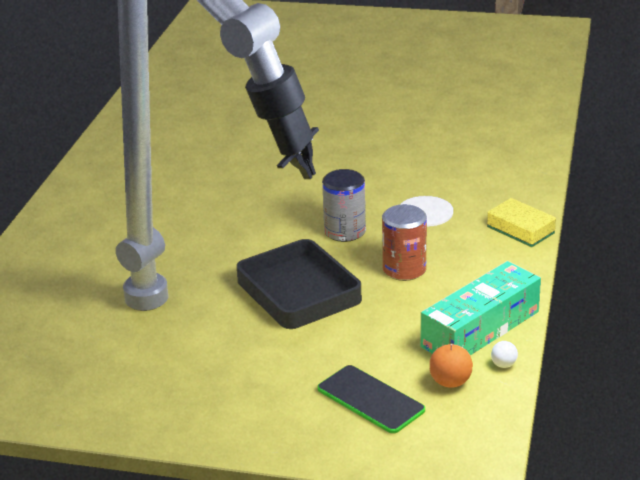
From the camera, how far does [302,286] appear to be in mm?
2238

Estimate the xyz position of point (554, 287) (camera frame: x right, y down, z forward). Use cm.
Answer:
(58.5, 11.9, 335.0)

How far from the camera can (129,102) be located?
1994 mm

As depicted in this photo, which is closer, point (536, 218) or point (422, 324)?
point (422, 324)

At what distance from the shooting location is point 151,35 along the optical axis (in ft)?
15.693

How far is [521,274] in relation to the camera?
212.8 centimetres

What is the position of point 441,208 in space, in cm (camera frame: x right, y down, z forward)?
(22.0, -5.7, 243.4)

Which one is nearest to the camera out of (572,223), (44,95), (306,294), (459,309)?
(459,309)

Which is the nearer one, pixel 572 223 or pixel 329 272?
pixel 329 272

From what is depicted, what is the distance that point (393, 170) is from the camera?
2.568 metres

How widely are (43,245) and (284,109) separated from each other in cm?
75.8

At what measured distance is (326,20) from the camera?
3.200 meters

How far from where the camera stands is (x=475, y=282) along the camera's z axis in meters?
2.114

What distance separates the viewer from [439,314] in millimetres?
2044

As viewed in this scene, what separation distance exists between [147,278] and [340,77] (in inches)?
36.05

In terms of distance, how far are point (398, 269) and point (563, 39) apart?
105.7 centimetres

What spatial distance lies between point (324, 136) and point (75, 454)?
39.42 inches
